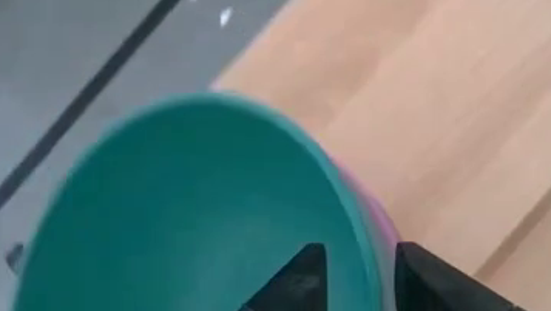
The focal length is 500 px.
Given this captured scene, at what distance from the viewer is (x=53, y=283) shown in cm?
18.2

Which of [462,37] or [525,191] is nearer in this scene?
[525,191]

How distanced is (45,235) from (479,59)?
22.4 cm

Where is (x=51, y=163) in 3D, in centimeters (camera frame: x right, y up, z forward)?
(-71.0, -2.7, 167.2)

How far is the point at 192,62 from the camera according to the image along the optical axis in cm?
159.8

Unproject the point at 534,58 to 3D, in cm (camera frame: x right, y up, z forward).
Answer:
(13.8, 5.2, 25.4)

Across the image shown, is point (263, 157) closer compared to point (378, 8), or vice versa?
point (263, 157)

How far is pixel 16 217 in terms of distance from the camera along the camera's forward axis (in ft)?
5.424

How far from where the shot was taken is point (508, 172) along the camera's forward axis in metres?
0.240

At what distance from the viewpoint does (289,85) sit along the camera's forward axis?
303mm

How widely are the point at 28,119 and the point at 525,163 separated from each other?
180.3 centimetres

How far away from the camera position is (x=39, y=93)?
179.0 centimetres

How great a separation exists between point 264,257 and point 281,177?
3.6 centimetres

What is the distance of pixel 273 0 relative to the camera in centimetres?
155.5

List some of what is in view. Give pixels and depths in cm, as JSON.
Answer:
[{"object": "teal bowl", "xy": [182, 251], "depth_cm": 19.9}]

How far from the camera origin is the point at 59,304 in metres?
0.183

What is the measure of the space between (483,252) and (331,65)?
137 millimetres

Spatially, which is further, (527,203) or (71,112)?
(71,112)
